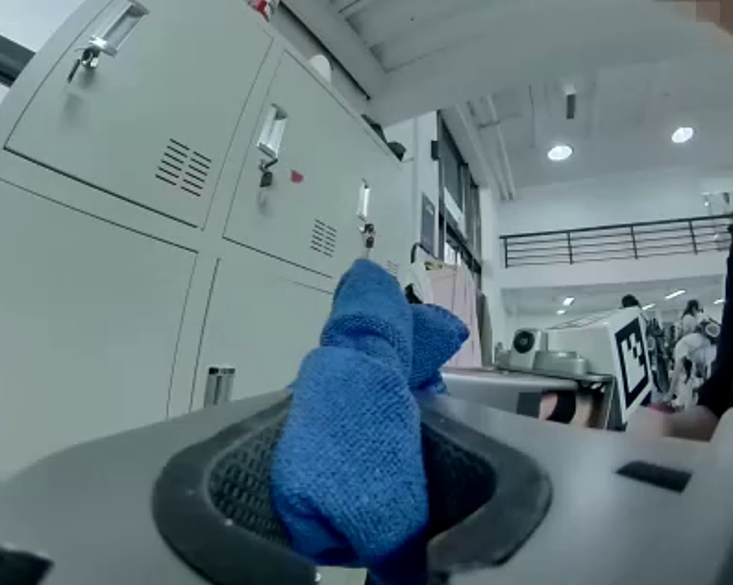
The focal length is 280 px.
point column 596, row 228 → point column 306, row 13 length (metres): 6.5
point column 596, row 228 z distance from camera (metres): 4.9
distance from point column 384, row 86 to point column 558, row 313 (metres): 6.5
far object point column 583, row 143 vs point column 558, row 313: point column 558, row 313
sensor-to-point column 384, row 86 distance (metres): 1.5
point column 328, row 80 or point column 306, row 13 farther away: point column 306, row 13
